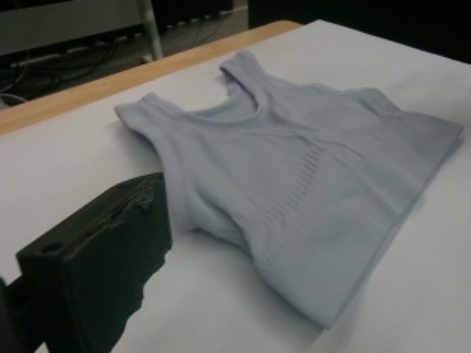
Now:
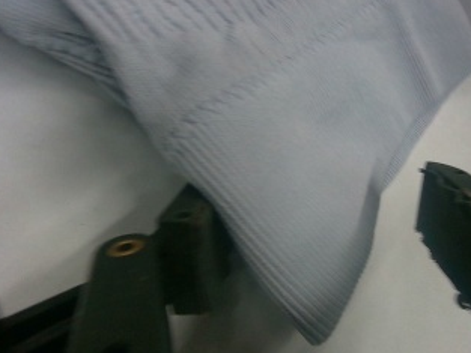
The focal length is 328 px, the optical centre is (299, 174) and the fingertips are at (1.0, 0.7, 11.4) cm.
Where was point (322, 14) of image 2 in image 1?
[324, 193]
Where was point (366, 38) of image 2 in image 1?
[349, 196]
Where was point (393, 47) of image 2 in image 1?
[365, 195]
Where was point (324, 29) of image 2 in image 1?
[325, 200]
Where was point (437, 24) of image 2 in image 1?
[385, 179]
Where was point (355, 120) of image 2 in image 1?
[348, 237]
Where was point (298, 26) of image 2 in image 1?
[313, 203]
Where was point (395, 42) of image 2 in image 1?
[366, 193]
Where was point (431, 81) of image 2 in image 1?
[391, 208]
